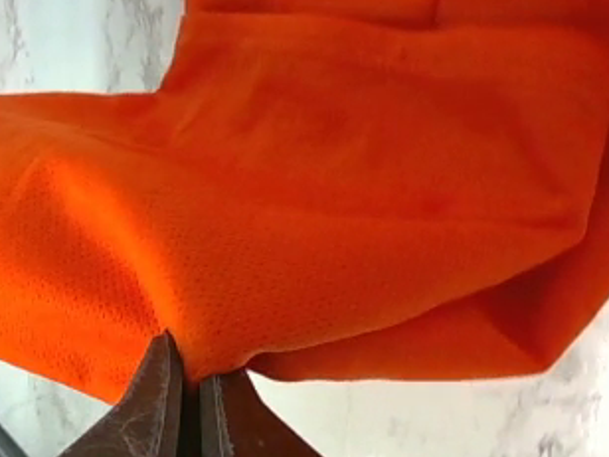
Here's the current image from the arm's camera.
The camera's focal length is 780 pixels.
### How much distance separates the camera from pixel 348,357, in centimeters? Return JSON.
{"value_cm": 17.2}

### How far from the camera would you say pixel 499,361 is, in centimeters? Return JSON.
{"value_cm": 20.5}

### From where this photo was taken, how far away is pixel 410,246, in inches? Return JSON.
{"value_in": 6.5}

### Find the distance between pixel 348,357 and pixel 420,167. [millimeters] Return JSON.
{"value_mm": 71}

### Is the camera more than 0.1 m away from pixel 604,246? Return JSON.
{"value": true}

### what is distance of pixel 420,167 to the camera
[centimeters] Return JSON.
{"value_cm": 22.3}

